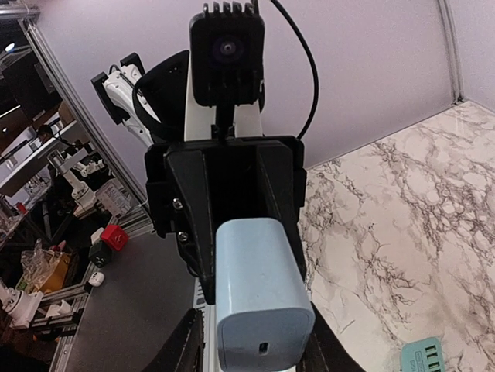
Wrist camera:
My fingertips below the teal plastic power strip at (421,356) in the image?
no

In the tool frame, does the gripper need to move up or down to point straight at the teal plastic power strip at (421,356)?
down

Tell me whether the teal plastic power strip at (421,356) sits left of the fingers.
no

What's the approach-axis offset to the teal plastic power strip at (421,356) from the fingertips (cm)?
approx. 4.2 cm

